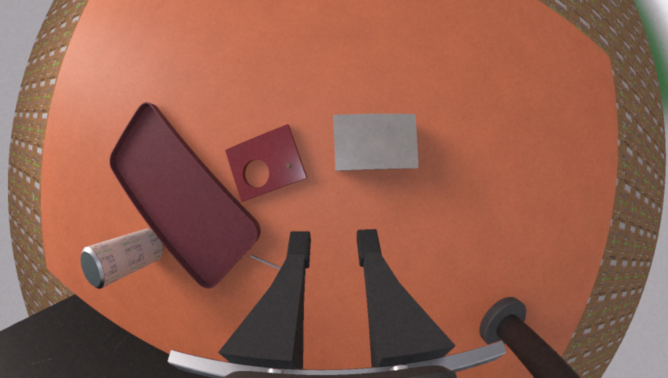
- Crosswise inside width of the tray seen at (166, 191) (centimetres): 12.9
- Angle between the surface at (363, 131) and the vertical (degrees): 90
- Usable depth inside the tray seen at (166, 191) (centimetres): 1.4
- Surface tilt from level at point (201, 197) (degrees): 0
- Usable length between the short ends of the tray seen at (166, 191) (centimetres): 27.7
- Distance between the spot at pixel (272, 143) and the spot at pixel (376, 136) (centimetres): 12.5
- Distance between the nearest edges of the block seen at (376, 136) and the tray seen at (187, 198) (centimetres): 12.0
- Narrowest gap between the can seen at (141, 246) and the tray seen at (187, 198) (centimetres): 0.5
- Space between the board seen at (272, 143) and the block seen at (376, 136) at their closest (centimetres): 3.6
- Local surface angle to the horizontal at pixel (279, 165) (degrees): 0
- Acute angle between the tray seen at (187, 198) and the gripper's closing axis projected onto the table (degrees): 46
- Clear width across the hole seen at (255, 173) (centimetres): 3.5
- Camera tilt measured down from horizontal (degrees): 87
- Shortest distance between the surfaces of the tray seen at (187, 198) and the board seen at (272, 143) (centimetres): 0.6
